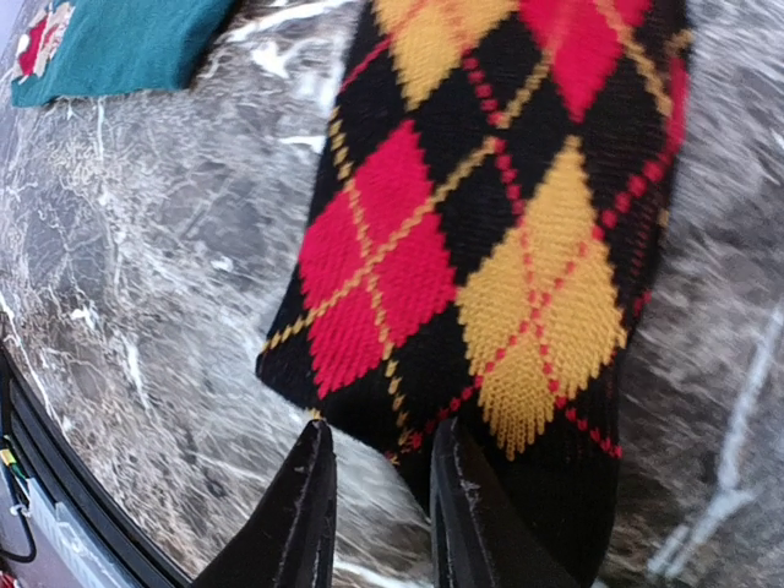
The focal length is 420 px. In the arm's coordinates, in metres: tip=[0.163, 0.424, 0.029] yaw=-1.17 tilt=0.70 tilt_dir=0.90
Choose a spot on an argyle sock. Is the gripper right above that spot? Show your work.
Argyle sock: at (472, 278)
Where the gripper would land: (405, 427)
Gap right in the image ~ 0.015 m
Gap up in the image ~ 0.033 m
Image right, in the arm's axes = (cos(yaw), sin(yaw)) = (cos(-1.17), sin(-1.17)) = (0.390, -0.921)
Image up, in the arm's axes = (-sin(yaw), cos(yaw)) = (0.921, 0.390)
Move = gap right * image right + gap up * image up = 0.015 * (0.390, -0.921) + 0.033 * (0.921, 0.390) = (0.036, -0.001) m
Target = tip + move = (0.163, 0.424) + (0.036, -0.001) = (0.199, 0.423) m
Length of the move = sqrt(0.036**2 + (-0.001)**2) = 0.036 m
Lined up (within 0.02 m)? 0.036 >= 0.02, so no
